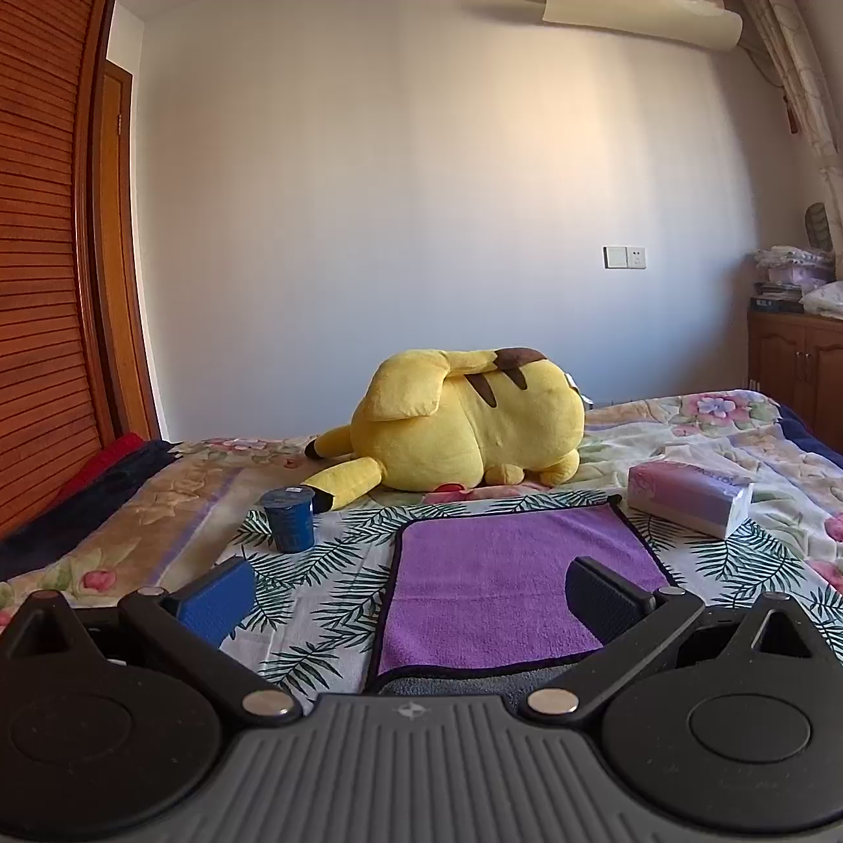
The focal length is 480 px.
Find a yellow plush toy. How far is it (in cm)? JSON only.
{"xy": [436, 419], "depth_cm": 73.9}
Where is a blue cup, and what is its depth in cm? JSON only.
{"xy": [288, 508], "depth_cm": 54.9}
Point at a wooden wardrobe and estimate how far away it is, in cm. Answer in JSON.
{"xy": [0, 408], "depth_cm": 54.1}
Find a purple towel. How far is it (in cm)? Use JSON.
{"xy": [475, 598], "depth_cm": 44.3}
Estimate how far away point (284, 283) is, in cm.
169.3
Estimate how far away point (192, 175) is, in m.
1.56
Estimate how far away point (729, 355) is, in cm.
167.7
